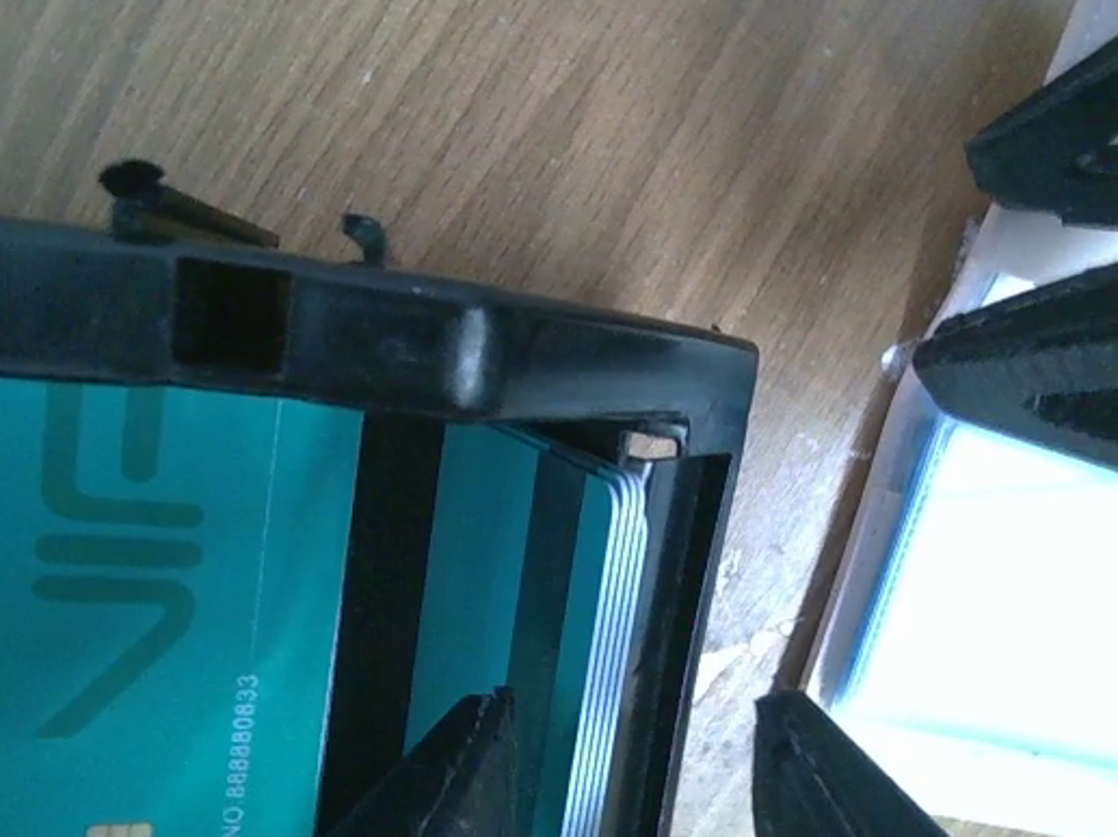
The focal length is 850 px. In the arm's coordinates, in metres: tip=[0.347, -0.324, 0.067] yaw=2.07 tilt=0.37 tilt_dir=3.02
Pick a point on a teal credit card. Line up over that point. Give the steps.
Teal credit card: at (141, 572)
Going straight down, the gripper lands at: (632, 743)
Offset right in the picture ≈ -0.062 m
Offset up in the picture ≈ 0.013 m
Picture right, in the arm's axes = (cos(yaw), sin(yaw)) = (cos(2.07), sin(2.07)) = (-0.479, 0.878)
Picture up, in the arm's axes = (-sin(yaw), cos(yaw)) = (-0.878, -0.479)
Move = offset right × picture right + offset up × picture up = -0.062 × (-0.479, 0.878) + 0.013 × (-0.878, -0.479) = (0.018, -0.061) m
Target = tip + move = (0.347, -0.324) + (0.018, -0.061) = (0.365, -0.385) m
Length of the move = √(0.018² + (-0.061)²) = 0.064 m
Already lined up (within 0.02 m)? 0.064 ≥ 0.02, so no
